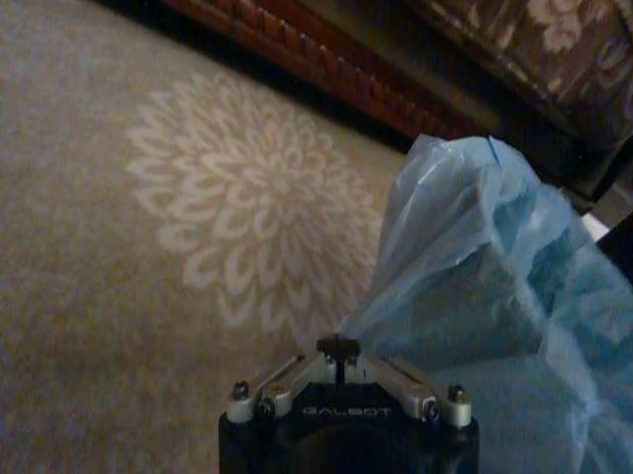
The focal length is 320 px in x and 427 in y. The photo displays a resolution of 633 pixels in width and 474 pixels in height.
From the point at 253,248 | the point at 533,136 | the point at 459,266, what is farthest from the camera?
the point at 533,136

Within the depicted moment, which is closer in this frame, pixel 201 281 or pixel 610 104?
pixel 201 281

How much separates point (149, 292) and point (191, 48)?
1.337 ft

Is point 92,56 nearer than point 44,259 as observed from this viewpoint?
No

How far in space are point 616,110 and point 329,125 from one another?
2.254 feet

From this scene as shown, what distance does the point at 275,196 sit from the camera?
51.6cm

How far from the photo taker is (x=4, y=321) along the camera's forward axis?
10.34 inches

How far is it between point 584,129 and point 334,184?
0.634 m

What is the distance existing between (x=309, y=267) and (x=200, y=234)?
15.6 cm

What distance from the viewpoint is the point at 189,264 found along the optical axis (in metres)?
0.375

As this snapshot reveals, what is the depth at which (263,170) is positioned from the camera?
534mm

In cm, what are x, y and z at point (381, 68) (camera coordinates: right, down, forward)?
(11.9, -25.7, 63.8)

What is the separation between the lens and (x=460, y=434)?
0.121m

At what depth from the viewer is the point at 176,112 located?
49.3cm

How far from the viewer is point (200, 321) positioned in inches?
13.68

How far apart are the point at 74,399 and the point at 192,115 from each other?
35.0 centimetres

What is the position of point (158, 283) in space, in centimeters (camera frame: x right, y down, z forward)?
(-17.5, 3.5, 34.5)

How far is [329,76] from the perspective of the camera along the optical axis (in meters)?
0.610

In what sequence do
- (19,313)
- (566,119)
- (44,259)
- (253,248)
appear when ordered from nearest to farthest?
(19,313)
(44,259)
(253,248)
(566,119)

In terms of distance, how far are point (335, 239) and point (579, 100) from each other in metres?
0.610

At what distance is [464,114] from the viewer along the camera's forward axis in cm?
77.0

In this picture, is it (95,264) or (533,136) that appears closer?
(95,264)

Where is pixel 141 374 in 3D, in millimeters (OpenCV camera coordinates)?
(-165, 92, 294)
